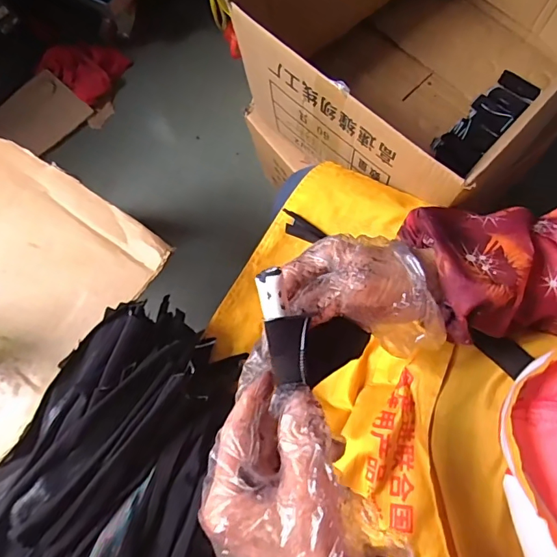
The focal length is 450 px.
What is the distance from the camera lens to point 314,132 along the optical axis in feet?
1.974

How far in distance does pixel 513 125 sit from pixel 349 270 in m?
0.543

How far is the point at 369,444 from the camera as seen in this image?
1.357 ft

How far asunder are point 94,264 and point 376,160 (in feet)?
1.100

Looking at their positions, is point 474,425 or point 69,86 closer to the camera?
point 474,425

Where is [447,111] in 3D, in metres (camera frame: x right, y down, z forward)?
(0.302, -0.300, 0.720)

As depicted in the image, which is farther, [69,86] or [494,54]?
[69,86]

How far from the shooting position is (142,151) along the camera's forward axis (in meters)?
1.069

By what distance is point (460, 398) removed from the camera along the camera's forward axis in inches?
14.61

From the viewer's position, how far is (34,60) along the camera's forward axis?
111.9cm

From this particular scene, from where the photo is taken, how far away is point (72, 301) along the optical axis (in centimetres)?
49.1

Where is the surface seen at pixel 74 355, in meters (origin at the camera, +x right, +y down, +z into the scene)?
(-0.182, 0.063, 0.465)

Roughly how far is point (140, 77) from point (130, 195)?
0.354 m

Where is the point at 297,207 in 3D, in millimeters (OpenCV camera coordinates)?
(27, -91, 534)

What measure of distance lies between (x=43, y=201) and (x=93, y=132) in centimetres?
65.6

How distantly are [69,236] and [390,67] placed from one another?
59.0 centimetres

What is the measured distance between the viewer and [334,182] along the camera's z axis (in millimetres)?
534

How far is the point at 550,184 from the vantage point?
1.361 metres

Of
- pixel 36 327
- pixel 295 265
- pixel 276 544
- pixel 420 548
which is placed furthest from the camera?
pixel 36 327

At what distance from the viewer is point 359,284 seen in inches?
11.36

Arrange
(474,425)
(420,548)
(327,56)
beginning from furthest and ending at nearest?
(327,56) > (420,548) > (474,425)

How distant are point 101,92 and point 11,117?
0.192 meters

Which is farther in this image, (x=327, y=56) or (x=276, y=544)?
(x=327, y=56)
